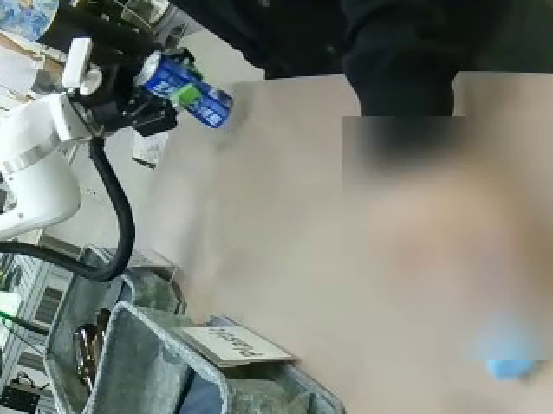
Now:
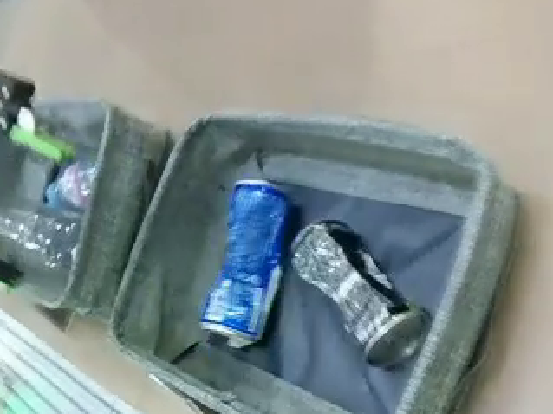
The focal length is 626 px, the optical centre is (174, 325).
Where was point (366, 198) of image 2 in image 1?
out of view
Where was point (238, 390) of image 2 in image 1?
out of view
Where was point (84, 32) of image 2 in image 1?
[234, 177]
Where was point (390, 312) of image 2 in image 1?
out of view
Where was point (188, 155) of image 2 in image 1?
out of view
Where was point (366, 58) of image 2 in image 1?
out of view
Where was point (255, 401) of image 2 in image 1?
out of view
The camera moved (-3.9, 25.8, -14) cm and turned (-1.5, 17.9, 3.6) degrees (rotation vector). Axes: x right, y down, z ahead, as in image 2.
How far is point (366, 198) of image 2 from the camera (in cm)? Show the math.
Same point in image 1: out of view, so can't triangulate
Estimated depth: about 47.6 cm
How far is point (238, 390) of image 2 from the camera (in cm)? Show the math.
Same point in image 1: out of view, so can't triangulate
Estimated depth: about 52.5 cm
